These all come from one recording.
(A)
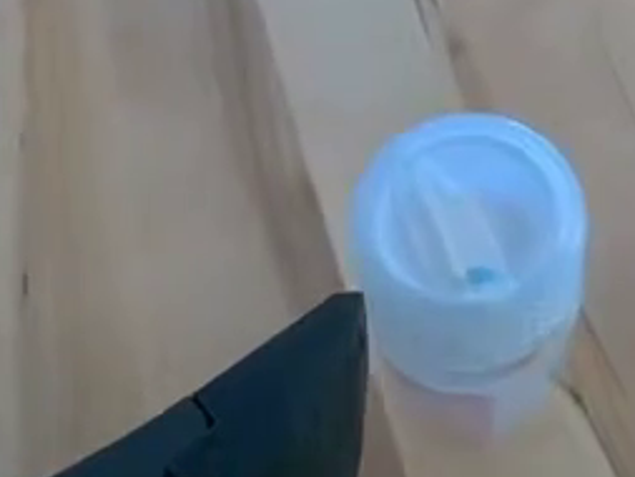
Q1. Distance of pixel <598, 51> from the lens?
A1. 0.18 m

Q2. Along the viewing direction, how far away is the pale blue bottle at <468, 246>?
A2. 0.10 m

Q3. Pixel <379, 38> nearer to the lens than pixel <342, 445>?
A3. No

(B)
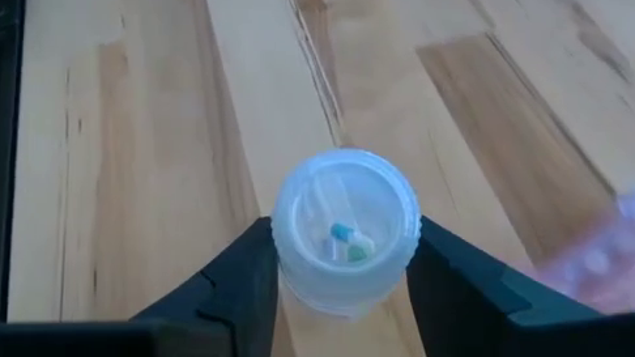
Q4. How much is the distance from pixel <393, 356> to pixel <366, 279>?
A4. 0.07 m

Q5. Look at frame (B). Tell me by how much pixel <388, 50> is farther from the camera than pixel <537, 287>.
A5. 0.13 m

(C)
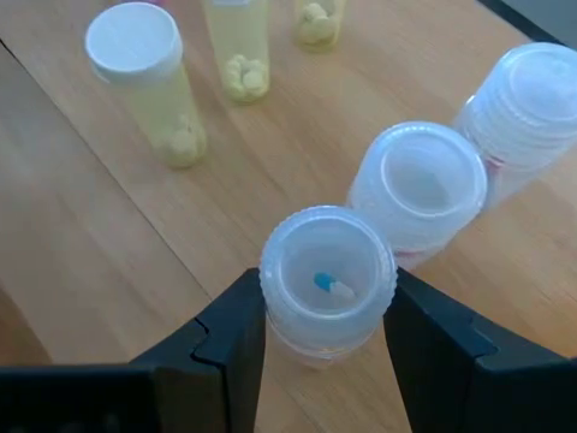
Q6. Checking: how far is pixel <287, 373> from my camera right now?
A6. 0.14 m

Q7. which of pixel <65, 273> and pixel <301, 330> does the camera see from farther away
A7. Pixel <65, 273>

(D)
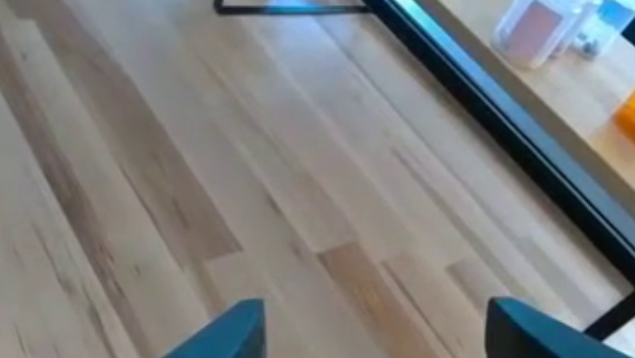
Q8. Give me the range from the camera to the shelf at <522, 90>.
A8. 0.34 m

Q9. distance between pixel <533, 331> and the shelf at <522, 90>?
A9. 0.28 m

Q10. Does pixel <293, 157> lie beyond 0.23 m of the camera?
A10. Yes

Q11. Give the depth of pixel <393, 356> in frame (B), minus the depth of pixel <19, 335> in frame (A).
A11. -0.04 m

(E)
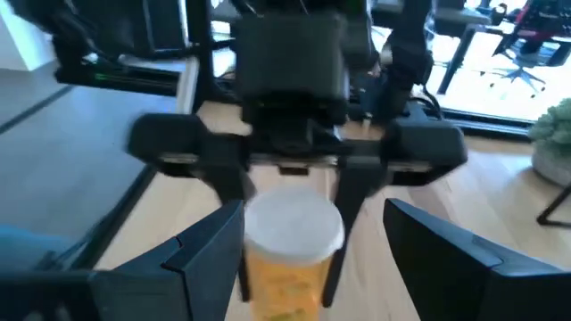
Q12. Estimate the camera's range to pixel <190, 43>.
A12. 0.48 m

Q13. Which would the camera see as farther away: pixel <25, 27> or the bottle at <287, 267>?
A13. Pixel <25, 27>

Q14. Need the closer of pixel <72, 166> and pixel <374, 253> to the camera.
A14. Pixel <374, 253>

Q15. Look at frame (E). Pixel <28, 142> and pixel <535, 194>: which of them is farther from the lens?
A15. Pixel <28, 142>

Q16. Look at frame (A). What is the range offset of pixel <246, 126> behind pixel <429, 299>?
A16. 0.09 m

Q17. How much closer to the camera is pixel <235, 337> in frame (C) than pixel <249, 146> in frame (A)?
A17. 0.12 m

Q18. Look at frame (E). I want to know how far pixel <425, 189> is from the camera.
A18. 0.42 m

